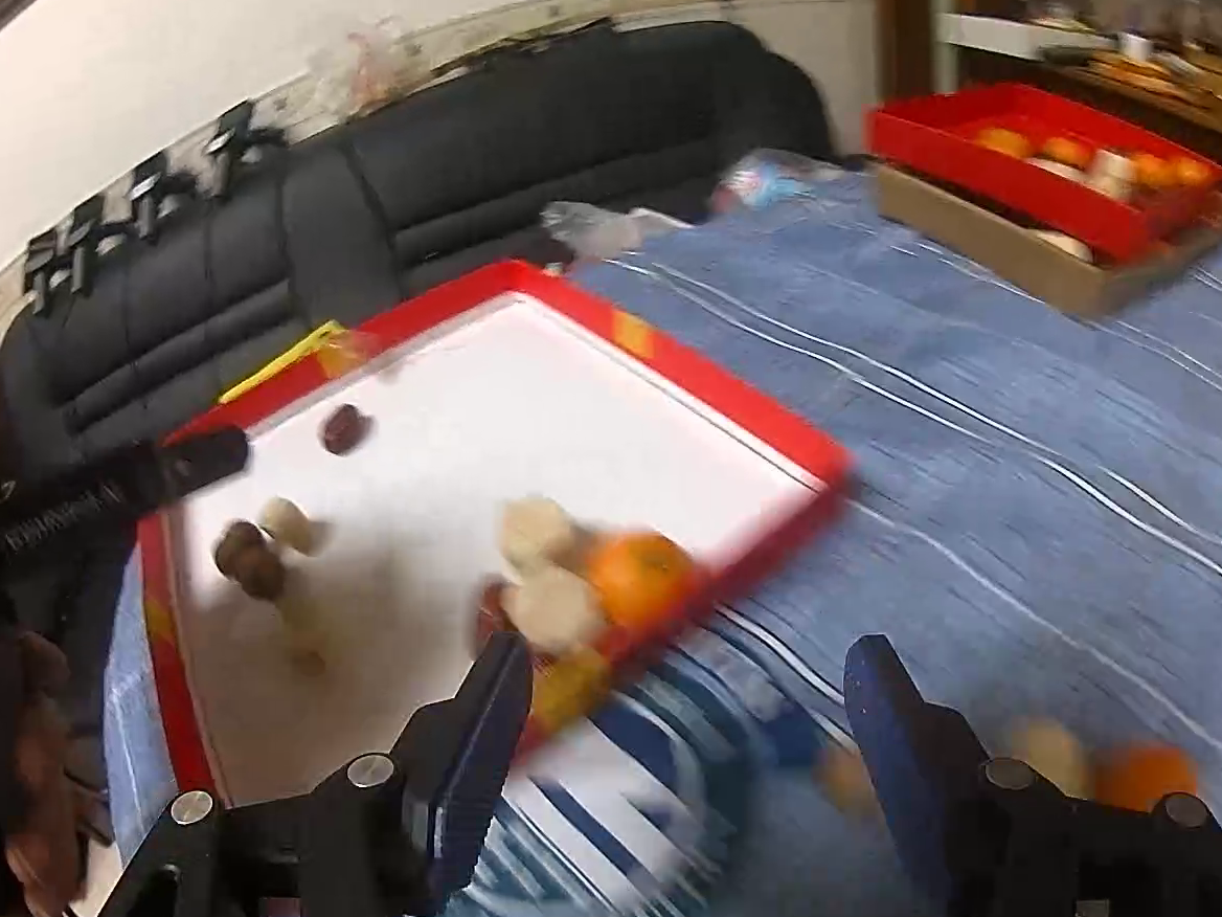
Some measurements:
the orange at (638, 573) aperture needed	3.1 centimetres
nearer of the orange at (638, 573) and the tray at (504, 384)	the orange
